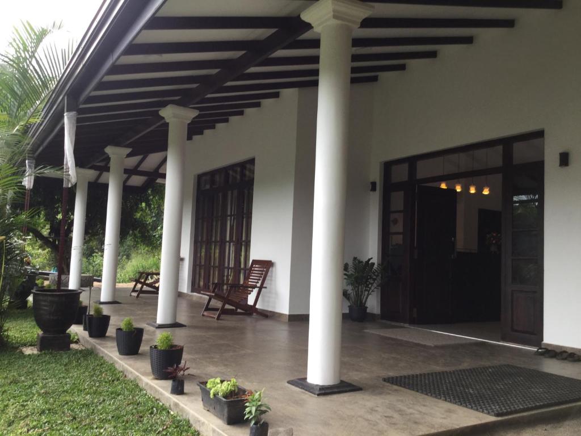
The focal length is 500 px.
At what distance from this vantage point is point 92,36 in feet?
14.8

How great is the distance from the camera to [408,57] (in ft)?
22.4

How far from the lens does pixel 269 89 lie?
286 inches

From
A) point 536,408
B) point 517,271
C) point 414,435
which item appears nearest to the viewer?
point 414,435

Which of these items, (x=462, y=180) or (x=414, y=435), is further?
(x=462, y=180)

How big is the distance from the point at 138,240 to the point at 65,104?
37.0ft

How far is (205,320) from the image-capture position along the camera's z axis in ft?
23.3

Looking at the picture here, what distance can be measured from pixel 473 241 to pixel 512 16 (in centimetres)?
410

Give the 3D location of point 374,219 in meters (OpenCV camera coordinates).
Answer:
(1.33, 0.03, 7.90)

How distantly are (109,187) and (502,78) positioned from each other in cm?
658

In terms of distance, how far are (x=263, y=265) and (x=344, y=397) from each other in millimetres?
4582

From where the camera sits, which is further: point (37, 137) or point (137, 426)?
point (37, 137)

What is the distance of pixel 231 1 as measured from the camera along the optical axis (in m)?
4.15

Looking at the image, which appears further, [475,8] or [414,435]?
[475,8]

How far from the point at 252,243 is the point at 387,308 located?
2500 millimetres

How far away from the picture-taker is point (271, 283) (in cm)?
784

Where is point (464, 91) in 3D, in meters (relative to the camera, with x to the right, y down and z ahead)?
(2.31, -1.69, 6.65)

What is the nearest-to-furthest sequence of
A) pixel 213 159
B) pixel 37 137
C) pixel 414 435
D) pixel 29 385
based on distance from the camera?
pixel 414 435
pixel 29 385
pixel 37 137
pixel 213 159

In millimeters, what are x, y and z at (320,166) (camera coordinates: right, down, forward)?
(228, -385, 3750)

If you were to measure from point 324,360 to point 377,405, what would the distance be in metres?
0.51

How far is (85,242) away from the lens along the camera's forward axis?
14.9 meters

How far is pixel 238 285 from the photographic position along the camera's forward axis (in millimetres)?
7371

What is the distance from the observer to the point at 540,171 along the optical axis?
5.75 meters
